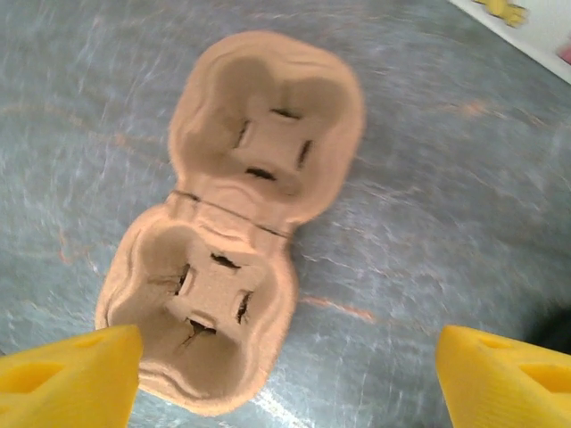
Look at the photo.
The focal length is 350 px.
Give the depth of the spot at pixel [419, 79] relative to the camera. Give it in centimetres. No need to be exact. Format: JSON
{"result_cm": 26}
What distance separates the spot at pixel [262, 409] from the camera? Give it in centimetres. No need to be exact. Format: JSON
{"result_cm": 25}
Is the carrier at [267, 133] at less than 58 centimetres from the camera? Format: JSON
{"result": true}
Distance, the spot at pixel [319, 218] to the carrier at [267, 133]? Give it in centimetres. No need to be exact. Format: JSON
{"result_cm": 7}
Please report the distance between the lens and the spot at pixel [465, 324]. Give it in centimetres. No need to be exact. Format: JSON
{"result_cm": 24}
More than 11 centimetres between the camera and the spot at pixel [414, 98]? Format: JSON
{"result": true}
